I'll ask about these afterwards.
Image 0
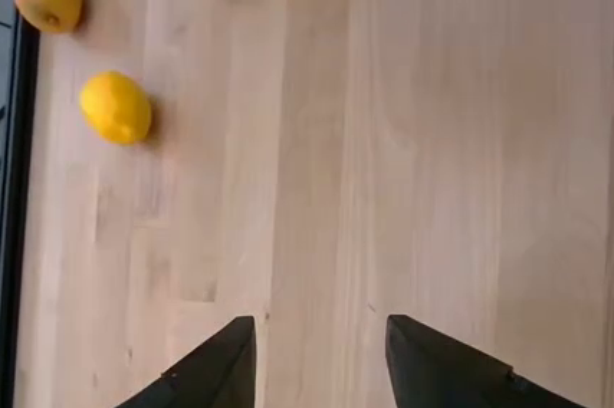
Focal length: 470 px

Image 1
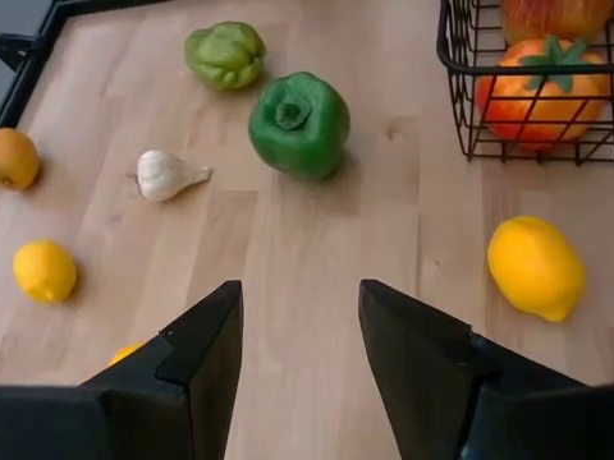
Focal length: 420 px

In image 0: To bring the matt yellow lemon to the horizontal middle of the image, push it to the right.
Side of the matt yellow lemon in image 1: right.
